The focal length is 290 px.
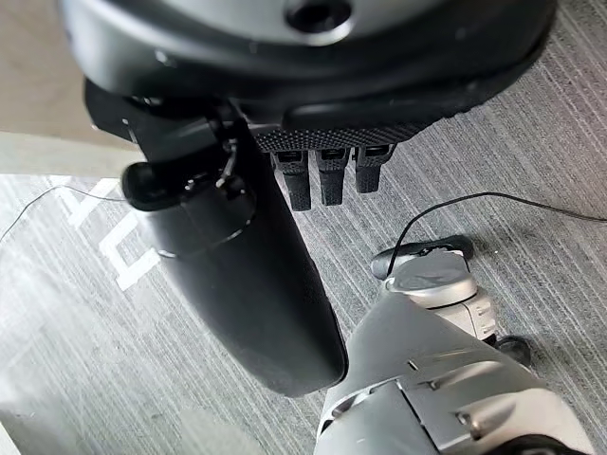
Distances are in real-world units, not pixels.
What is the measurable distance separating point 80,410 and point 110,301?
1.865 ft

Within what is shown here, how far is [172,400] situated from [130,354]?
197 mm

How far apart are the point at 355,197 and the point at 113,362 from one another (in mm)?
954

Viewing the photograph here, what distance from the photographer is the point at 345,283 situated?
674 mm

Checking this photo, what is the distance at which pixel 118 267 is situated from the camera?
860mm

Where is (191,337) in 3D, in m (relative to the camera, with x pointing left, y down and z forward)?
(0.313, 0.286, 0.806)

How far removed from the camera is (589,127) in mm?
491

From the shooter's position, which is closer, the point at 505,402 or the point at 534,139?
the point at 505,402

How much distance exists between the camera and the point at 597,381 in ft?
1.76

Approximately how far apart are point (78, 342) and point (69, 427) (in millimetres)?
427

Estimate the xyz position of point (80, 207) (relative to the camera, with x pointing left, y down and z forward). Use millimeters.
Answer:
(687, -90, 886)

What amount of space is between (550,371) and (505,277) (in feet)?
0.68

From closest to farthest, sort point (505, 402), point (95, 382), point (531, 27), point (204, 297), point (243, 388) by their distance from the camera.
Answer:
1. point (531, 27)
2. point (204, 297)
3. point (505, 402)
4. point (243, 388)
5. point (95, 382)

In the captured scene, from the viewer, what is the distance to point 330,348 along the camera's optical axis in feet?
0.32

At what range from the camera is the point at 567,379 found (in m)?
0.55

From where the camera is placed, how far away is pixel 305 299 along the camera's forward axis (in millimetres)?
91

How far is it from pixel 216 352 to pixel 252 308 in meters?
0.79

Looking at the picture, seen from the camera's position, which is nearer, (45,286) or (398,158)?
(398,158)

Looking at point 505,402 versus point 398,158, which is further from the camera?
point 398,158

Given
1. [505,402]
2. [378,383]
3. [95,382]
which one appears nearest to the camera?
[505,402]

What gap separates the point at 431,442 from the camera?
0.13 meters

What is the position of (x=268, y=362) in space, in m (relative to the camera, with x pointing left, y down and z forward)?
(0.011, 0.041, 0.092)

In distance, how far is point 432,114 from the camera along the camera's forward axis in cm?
6.1
